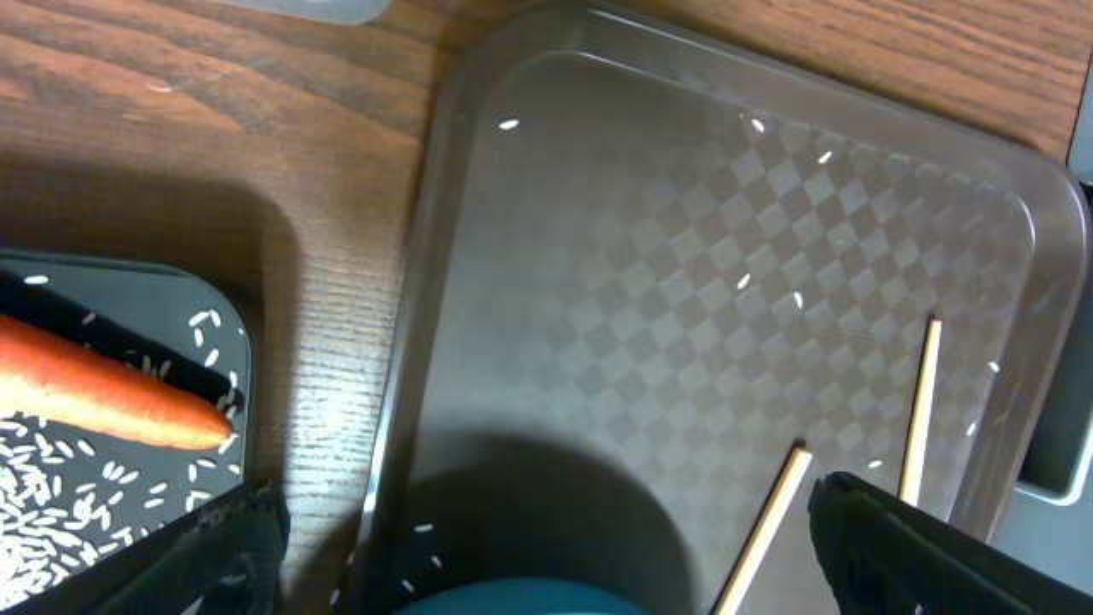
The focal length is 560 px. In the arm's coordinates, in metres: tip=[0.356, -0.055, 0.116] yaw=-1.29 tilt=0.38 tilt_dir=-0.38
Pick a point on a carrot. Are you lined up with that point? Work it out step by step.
Carrot: at (65, 385)
Going straight down, the gripper lands at: (472, 346)
Gap right in the picture ~ -0.127 m
Gap up in the picture ~ -0.003 m
Picture right, in the arm's axes = (cos(yaw), sin(yaw)) = (cos(-1.29), sin(-1.29)) = (0.277, -0.961)
Picture up, in the arm's axes = (-sin(yaw), cos(yaw)) = (0.961, 0.277)
Move = gap right * picture right + gap up * picture up = -0.127 * (0.277, -0.961) + (-0.003) * (0.961, 0.277) = (-0.038, 0.121) m
Target = tip + move = (0.356, -0.055) + (-0.038, 0.121) = (0.318, 0.066) m
Length of the move = sqrt((-0.038)**2 + 0.121**2) = 0.127 m
Lined up (within 0.02 m)? 0.127 >= 0.02, so no
